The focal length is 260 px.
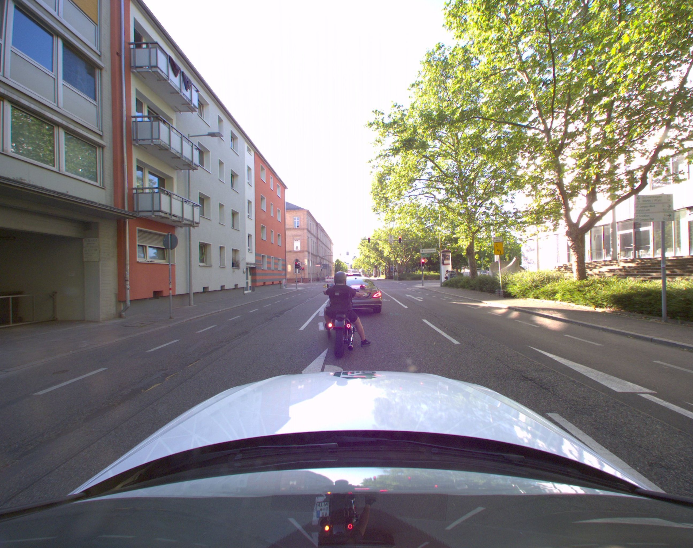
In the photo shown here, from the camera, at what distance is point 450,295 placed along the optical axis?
18641 millimetres

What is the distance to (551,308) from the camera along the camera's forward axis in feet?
33.1

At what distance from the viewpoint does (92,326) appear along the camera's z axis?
27.2 ft

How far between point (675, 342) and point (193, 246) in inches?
689

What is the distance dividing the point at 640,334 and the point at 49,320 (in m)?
17.5

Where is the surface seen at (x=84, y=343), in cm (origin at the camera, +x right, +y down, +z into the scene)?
(-661, 175, 643)

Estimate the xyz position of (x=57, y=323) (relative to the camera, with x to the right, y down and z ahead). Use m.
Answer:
(-9.55, 1.64, 8.42)

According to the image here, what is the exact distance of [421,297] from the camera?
16663 millimetres

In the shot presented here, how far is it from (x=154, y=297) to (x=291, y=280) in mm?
37318

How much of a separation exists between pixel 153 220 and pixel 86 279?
323 cm

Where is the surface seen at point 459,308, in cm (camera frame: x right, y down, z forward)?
(467, 153, 1118)

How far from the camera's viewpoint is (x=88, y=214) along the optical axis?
8.49 m

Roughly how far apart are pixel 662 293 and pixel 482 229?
15958 mm

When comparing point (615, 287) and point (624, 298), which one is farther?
point (615, 287)

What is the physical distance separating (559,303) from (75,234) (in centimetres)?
1833

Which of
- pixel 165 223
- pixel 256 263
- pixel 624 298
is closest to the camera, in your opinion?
pixel 624 298

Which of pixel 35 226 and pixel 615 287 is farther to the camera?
pixel 615 287

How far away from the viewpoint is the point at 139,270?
1023cm

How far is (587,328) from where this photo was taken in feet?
23.4

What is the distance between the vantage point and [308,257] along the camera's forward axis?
5006 cm

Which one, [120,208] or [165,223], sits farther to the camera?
[165,223]

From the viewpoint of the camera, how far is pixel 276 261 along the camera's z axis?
92.1 ft

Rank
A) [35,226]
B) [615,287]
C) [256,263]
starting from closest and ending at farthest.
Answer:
[35,226] → [615,287] → [256,263]
